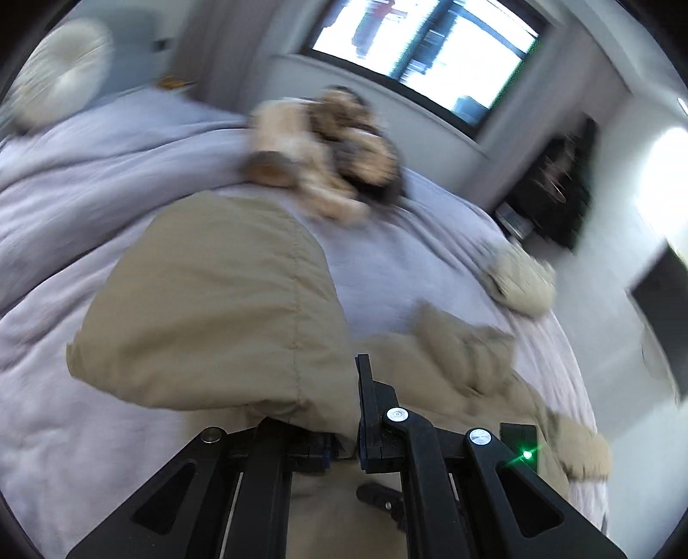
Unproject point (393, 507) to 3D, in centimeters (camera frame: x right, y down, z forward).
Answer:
(4.0, 17.5, 16.8)

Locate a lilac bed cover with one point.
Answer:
[86,181]

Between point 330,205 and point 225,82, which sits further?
point 225,82

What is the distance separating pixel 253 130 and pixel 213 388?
0.652 meters

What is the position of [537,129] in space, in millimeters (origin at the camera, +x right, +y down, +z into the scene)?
(1196, -1032, 1103)

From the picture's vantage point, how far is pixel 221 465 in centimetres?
5.9

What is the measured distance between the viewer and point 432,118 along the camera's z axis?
50.16 inches

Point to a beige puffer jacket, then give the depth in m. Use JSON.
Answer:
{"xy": [215, 310], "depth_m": 0.070}

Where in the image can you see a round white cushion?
(60, 82)

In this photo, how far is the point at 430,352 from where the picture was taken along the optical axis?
0.327 m

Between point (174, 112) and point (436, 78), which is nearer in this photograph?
point (174, 112)

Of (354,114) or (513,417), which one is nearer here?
(513,417)

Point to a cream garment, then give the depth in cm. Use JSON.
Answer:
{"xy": [520, 280], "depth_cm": 59.7}

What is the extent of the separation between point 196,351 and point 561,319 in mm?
1931

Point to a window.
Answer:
(422,47)

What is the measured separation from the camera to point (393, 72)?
1215 millimetres

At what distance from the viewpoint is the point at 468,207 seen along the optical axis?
1141mm

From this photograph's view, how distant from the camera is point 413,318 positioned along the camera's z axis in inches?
16.20

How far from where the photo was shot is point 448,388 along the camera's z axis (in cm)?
30.3

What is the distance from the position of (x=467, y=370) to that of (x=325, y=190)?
418 mm

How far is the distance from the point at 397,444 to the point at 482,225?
114.8cm

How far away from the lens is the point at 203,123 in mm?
524
